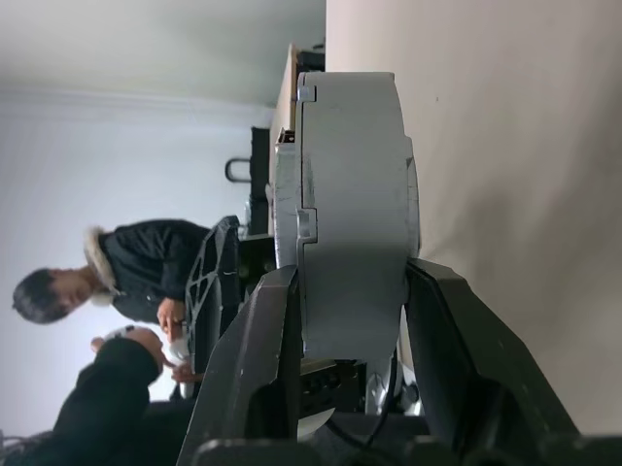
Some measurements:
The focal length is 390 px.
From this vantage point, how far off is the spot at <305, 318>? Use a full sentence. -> The estimated depth of the spot at <305, 318> from the camera is 9.9 cm.
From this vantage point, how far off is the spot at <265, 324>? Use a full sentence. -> The estimated depth of the spot at <265, 324> from the camera is 6.9 cm.
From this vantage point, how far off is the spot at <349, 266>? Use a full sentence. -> The estimated depth of the spot at <349, 266> from the camera is 9.3 cm.
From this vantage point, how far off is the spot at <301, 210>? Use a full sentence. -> The estimated depth of the spot at <301, 210> from the camera is 9.1 cm.
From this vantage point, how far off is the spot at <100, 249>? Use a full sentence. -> The estimated depth of the spot at <100, 249> from the camera is 115.4 cm.
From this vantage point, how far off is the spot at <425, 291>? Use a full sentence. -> The estimated depth of the spot at <425, 291> from the camera is 8.0 cm.
